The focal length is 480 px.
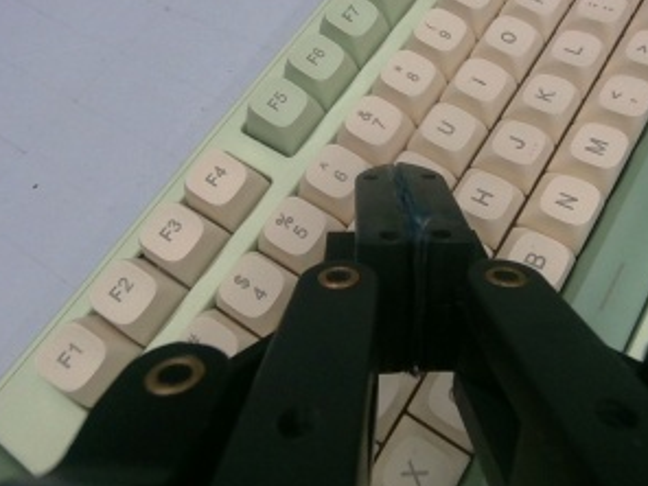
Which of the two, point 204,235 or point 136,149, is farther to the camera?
point 136,149

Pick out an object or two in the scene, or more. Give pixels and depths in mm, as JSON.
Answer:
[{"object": "keyboard", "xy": [517, 139], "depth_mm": 126}, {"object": "pale table", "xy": [38, 82], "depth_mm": 225}]

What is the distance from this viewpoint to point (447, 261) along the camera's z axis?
0.269 ft

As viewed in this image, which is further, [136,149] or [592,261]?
[136,149]

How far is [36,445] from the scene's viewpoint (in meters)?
0.125

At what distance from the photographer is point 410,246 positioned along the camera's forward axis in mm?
83

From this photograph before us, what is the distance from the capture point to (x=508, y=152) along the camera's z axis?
12.4 centimetres

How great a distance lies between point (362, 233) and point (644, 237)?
76 mm

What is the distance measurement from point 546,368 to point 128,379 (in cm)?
5.3

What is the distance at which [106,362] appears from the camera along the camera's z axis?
0.122 meters

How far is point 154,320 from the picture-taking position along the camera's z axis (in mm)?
127

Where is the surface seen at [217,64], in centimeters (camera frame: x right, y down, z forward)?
(-4.4, -7.6, 20.6)

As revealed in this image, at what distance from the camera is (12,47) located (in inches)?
9.41

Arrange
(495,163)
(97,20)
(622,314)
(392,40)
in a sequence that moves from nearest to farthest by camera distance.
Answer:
(622,314)
(495,163)
(392,40)
(97,20)

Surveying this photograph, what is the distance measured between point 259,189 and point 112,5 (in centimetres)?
16.3

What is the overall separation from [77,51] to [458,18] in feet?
0.582

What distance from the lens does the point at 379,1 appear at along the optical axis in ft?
0.487

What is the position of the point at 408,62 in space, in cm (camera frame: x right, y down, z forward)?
(2.5, -5.3, 13.8)
